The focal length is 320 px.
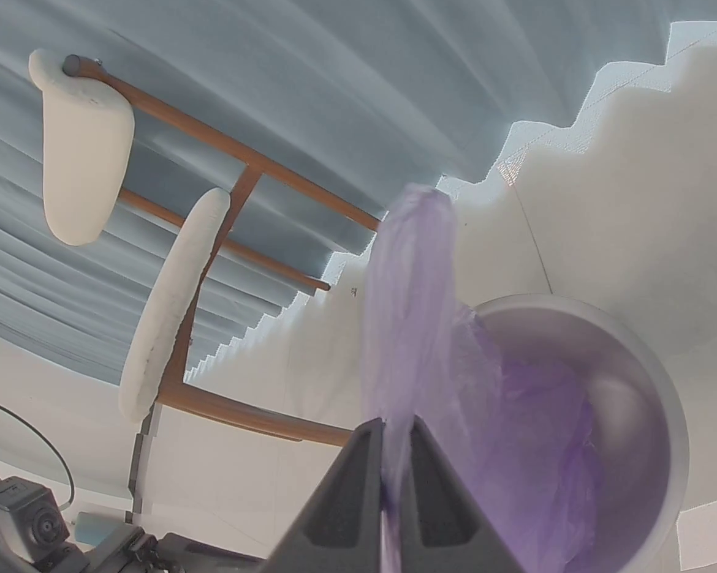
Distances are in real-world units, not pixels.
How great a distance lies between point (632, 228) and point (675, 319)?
148 millimetres

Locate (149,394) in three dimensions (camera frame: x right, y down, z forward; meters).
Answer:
(-0.224, 0.117, 0.302)

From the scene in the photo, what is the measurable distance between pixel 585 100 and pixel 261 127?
1.989 ft

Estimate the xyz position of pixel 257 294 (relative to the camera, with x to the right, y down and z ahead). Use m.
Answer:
(-0.324, 0.026, 1.001)

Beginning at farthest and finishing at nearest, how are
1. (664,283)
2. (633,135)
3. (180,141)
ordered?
(180,141) > (633,135) > (664,283)

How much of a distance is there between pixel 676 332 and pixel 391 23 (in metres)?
0.578

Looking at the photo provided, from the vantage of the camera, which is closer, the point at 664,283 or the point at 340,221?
the point at 664,283

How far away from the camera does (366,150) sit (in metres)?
0.581

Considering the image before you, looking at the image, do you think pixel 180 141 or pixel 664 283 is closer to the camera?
pixel 664 283

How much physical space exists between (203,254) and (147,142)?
401 mm

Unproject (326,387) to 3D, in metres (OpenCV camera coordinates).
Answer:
(-0.084, 0.259, 0.798)

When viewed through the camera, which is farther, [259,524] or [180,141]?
[259,524]

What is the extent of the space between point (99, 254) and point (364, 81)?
0.926 m

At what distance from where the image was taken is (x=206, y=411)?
357 mm

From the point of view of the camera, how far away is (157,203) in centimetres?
66.5

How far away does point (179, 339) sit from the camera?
38.2 cm

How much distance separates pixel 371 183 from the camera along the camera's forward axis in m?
0.615

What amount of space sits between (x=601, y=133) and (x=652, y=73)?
0.177 meters

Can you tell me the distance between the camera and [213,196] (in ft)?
1.498

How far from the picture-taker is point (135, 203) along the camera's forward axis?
24.87 inches

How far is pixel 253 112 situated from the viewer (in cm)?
47.2

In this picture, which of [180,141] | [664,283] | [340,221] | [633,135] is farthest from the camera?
[340,221]

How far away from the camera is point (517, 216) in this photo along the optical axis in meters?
0.530
